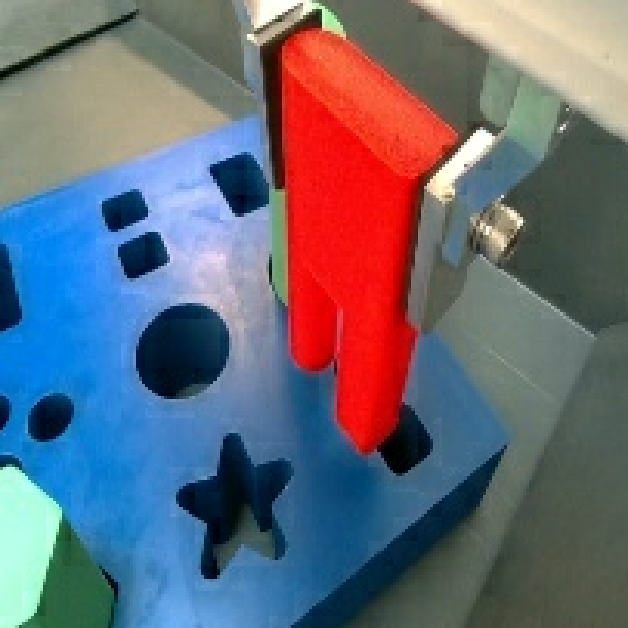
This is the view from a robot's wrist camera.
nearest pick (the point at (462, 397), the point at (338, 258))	the point at (338, 258)
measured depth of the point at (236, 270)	25.5 cm
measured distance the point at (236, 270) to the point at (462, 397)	12.3 cm
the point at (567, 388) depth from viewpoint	28.3 cm
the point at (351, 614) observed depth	20.9 cm
